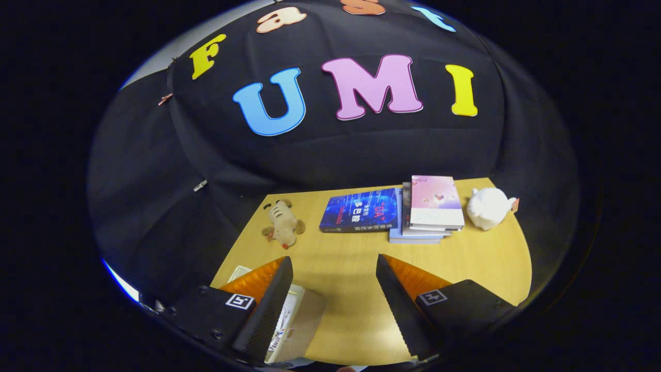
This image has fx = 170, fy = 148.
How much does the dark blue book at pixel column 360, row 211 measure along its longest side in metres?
0.261 m

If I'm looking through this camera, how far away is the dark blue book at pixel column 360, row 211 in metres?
0.557 m

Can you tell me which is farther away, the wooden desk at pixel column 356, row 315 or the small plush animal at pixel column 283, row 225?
The small plush animal

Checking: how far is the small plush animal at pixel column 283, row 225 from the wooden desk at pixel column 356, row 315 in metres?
0.430 m

